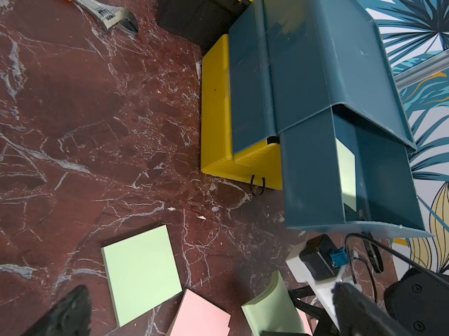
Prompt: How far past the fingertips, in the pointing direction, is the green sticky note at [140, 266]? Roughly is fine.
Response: 14 centimetres

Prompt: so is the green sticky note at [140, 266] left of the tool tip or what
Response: yes

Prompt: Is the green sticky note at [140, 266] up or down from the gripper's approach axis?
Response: down

